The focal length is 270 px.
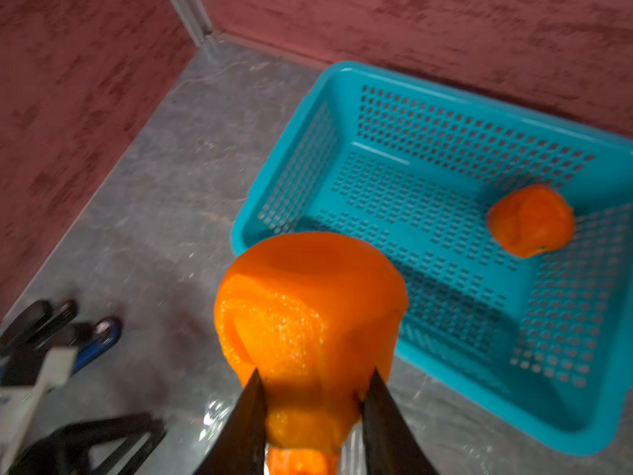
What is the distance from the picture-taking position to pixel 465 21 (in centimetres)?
32.5

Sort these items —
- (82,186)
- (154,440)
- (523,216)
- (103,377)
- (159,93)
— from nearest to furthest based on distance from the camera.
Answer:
1. (154,440)
2. (523,216)
3. (103,377)
4. (82,186)
5. (159,93)

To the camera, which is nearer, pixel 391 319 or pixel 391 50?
pixel 391 319

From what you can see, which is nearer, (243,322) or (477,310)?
(243,322)

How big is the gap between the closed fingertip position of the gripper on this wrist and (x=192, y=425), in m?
0.338

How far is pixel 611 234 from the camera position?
25.7 centimetres

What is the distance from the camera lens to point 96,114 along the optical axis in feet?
1.548

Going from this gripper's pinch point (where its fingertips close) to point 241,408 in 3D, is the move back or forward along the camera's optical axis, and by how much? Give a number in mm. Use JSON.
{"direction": "back", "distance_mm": 22}

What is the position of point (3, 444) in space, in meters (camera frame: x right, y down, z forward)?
(-0.243, 0.150, 0.201)

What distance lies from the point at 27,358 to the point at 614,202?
570 millimetres

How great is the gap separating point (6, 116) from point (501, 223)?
26.60 inches

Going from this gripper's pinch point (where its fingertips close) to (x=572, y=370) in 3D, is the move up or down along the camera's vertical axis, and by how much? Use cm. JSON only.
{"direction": "down", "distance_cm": 5.7}

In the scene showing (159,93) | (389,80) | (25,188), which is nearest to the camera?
(389,80)

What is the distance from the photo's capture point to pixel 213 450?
0.062 m

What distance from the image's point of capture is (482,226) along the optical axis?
355 millimetres

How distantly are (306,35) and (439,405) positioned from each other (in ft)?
1.814

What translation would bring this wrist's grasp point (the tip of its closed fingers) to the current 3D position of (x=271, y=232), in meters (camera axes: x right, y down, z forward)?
(-0.055, -0.056, 0.240)

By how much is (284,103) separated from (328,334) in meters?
0.465

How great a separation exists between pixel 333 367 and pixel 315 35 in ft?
1.696

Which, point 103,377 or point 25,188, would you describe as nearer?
point 103,377

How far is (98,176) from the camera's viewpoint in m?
0.515

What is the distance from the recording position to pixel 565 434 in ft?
0.668

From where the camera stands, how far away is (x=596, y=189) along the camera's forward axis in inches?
10.97

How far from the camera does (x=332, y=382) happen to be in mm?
80

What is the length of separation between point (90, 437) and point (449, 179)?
0.466 meters

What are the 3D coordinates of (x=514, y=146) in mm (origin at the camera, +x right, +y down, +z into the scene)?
(219, -94, 299)

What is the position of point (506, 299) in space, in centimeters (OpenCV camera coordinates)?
(22.6, 6.8, 32.5)
